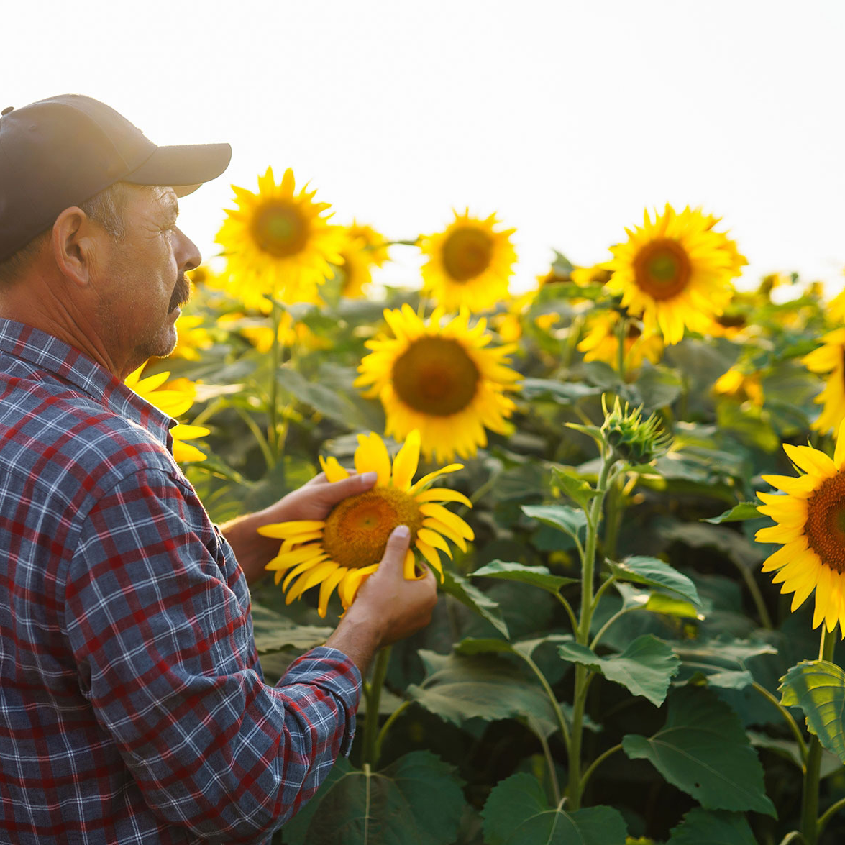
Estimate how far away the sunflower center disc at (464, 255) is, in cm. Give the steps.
Opposite edges: (465, 227), (465, 282)
True size ≈ 24.4 cm
Size in pixels = 282 − 227 = 55 px
Focal length ≈ 850 px
Depth = focal length × true size ÷ size in pixels = 850 × 24.4 ÷ 55 = 377.1 cm
